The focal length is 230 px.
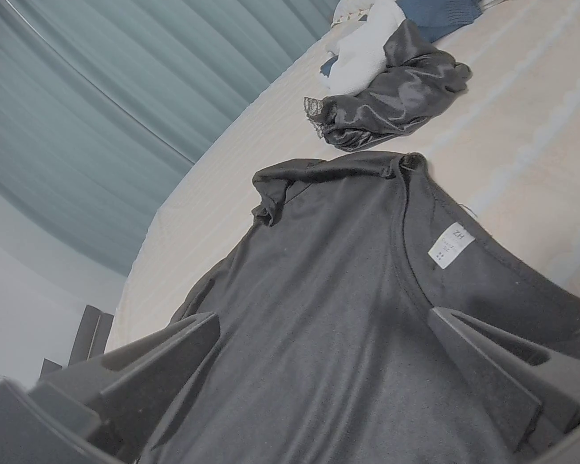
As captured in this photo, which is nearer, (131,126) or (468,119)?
(468,119)

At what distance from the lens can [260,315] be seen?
248mm

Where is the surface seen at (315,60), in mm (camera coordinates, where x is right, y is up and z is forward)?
(79, 602, 673)

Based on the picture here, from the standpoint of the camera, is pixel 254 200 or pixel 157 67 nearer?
pixel 254 200

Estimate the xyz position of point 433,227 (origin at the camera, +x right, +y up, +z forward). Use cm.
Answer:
(11.0, 0.1, 15.7)

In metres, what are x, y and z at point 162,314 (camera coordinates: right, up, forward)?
(-0.283, -0.186, 0.476)

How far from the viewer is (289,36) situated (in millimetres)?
1104

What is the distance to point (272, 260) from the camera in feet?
0.910

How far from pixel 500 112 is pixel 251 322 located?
13.16 inches

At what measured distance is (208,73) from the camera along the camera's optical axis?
3.933ft

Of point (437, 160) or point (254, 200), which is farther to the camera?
point (254, 200)

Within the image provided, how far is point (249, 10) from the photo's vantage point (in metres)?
0.971

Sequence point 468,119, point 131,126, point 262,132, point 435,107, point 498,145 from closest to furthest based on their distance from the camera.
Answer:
point 498,145 → point 468,119 → point 435,107 → point 262,132 → point 131,126

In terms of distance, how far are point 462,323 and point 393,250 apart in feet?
0.350

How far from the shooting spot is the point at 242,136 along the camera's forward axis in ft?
2.508

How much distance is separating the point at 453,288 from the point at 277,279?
17.4cm

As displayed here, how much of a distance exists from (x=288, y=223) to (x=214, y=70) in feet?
4.621

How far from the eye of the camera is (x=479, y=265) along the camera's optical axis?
0.120 m

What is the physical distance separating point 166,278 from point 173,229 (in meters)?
0.264

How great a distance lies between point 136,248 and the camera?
2.057 metres

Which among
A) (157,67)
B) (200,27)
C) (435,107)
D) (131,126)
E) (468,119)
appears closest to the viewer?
(468,119)

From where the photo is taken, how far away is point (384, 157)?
0.667 feet

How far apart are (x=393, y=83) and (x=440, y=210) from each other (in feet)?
0.523
